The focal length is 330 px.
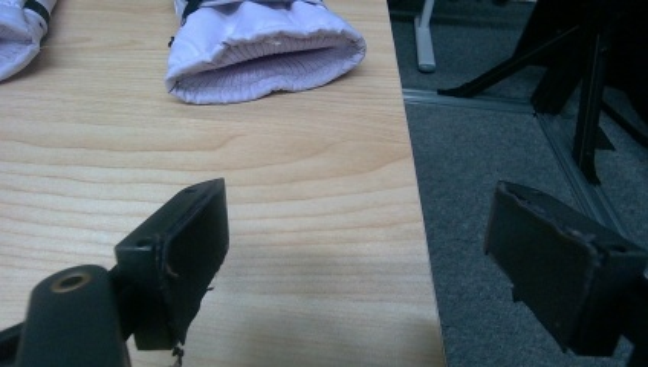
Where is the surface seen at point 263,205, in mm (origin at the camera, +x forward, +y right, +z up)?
(148, -27, -10)

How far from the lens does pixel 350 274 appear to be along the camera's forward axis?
12.6cm

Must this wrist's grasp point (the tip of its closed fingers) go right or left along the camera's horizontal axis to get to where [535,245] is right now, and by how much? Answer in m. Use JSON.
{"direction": "right", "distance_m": 0.038}

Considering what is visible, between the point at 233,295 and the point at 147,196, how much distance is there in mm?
66

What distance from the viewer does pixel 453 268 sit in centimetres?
80.0

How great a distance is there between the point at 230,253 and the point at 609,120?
61.15 inches

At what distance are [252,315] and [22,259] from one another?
0.311ft

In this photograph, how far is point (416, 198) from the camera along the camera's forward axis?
15.3 cm

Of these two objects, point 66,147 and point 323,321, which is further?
point 66,147

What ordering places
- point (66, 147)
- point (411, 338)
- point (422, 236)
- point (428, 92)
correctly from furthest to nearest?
point (428, 92), point (66, 147), point (422, 236), point (411, 338)

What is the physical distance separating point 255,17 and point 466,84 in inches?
47.88

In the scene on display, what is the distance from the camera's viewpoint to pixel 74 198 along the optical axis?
0.148 meters

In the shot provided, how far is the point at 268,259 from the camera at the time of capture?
0.130 metres

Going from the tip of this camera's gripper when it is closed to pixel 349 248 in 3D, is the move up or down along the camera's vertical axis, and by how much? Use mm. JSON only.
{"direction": "down", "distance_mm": 20}

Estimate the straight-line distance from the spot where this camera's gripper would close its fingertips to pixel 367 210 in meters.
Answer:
0.037

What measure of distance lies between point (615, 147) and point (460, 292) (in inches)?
33.13

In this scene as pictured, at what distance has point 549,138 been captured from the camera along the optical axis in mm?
1136

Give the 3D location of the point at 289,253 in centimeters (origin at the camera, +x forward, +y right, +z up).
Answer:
(13.2, -1.3, -2.8)

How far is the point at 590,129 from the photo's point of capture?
3.302 feet

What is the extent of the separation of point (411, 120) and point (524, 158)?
38.2 cm

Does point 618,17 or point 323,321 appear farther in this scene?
point 618,17

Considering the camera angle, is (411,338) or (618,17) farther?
(618,17)

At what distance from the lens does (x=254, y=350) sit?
10.8cm

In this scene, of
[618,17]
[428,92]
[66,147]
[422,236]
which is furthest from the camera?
[428,92]

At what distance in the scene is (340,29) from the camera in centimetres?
19.0

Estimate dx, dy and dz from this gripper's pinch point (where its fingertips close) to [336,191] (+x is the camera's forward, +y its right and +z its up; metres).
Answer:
(0.041, -0.003, 0.002)

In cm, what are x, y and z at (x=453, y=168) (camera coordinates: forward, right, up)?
(101.9, 39.8, 4.3)
